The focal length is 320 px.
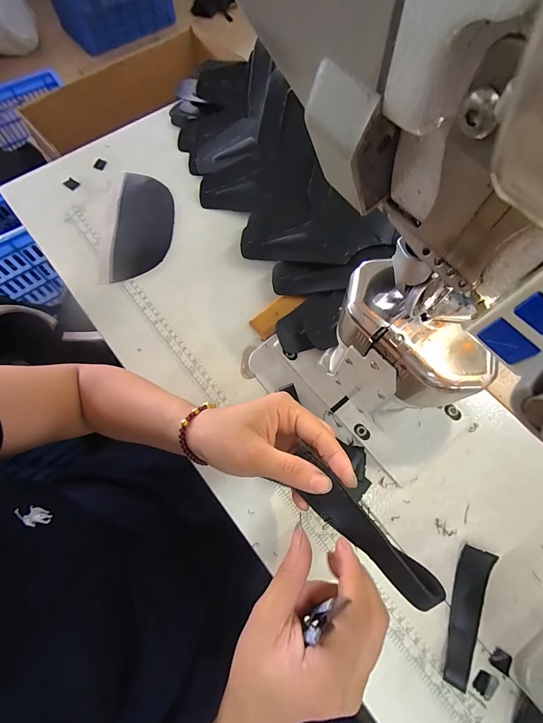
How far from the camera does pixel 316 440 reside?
0.222m

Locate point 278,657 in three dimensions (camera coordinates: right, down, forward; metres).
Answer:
(0.004, 0.164, 0.176)

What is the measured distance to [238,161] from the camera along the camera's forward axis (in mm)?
443

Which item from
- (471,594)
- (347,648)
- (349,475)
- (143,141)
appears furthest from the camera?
(143,141)

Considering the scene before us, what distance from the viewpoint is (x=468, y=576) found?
0.300 metres

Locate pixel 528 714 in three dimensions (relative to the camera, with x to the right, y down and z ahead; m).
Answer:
(0.214, 0.295, 0.267)

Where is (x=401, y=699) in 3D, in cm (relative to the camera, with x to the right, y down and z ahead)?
(11.0, 28.8, 27.2)

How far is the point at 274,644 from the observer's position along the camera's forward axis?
0.181 m

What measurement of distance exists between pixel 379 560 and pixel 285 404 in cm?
11.3

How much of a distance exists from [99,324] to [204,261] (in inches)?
6.03

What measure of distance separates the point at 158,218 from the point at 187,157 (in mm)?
126

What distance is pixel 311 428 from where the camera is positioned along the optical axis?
22.3cm

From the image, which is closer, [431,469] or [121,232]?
[431,469]

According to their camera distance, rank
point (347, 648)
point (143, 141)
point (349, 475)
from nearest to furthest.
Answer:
1. point (347, 648)
2. point (349, 475)
3. point (143, 141)

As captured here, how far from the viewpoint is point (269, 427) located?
226 millimetres

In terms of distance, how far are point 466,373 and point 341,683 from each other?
17.1 cm

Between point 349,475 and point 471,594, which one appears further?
point 471,594

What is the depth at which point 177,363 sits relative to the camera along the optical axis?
376 millimetres

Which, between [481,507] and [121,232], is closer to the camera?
[481,507]

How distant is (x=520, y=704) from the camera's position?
27.0cm

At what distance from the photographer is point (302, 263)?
39.4 cm

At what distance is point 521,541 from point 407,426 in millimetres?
142

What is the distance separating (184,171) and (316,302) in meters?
0.301
